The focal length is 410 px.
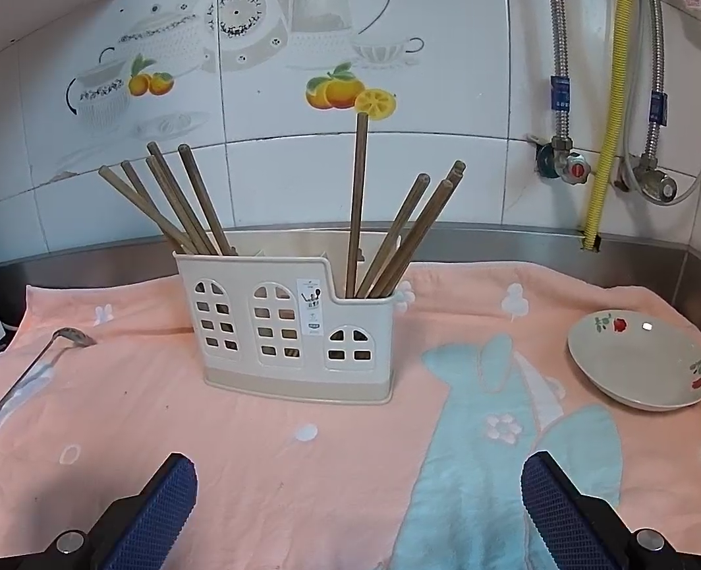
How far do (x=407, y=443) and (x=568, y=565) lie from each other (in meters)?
0.26

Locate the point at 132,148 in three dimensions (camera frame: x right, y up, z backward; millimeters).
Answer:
(-276, 184, -446)

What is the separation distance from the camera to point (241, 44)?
0.40m

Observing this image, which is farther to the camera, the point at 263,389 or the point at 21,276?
the point at 21,276

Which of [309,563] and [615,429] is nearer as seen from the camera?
[309,563]

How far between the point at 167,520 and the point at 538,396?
0.36 m

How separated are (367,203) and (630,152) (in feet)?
1.11

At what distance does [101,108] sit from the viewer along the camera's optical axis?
0.42 metres

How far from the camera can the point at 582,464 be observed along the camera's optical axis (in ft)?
0.88

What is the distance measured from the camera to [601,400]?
1.108 feet

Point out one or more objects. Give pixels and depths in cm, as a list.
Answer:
- ladle (73, 336): 43.3 cm
- small floral dish (644, 360): 37.1 cm

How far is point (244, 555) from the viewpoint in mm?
218

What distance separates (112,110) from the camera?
423mm

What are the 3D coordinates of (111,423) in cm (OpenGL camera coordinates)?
(-23.7, -12.7, -33.0)

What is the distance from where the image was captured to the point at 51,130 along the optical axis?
1.404 feet

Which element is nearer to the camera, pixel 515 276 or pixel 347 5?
pixel 347 5

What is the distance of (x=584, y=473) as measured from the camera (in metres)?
0.26

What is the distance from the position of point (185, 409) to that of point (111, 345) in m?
0.18
